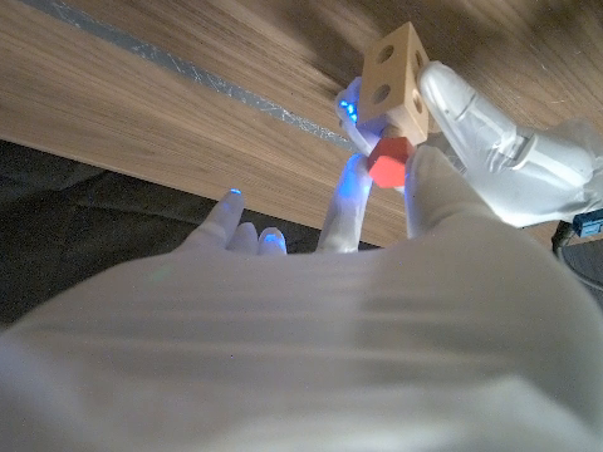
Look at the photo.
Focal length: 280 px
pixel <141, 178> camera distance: 47.9 cm
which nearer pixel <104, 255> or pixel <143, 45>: Pixel <143, 45>
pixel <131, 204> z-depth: 46.5 cm
